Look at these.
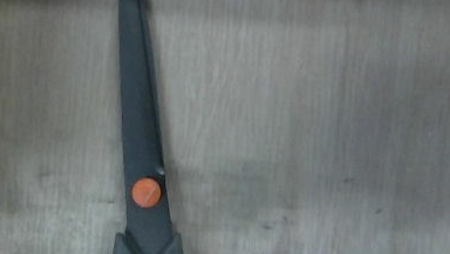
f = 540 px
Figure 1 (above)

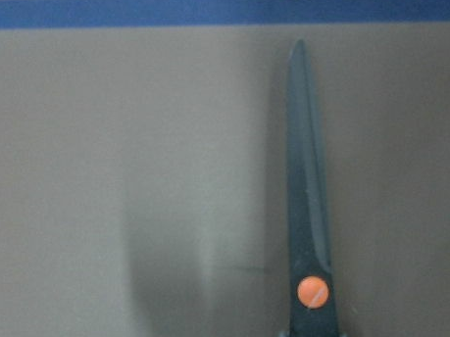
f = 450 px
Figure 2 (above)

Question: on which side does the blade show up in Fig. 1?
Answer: left

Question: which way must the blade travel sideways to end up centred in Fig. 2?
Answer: left

